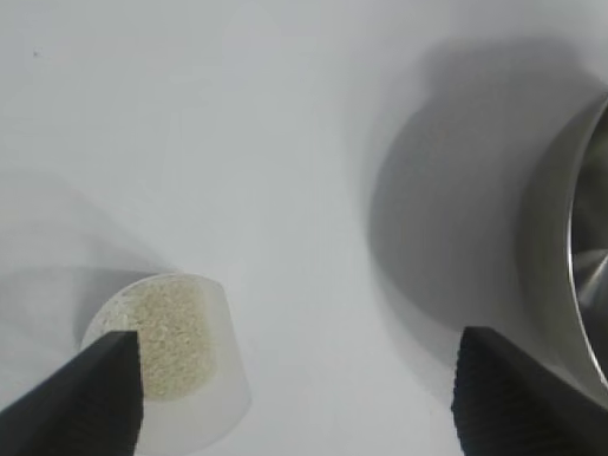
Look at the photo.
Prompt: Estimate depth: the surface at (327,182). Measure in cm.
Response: ~35.0 cm

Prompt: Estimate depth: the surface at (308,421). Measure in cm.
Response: ~34.2 cm

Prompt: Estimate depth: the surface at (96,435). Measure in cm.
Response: ~10.0 cm

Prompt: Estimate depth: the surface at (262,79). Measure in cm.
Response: ~34.3 cm

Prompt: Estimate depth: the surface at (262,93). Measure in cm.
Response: ~34.3 cm

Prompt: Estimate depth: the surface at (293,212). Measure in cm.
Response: ~34.4 cm

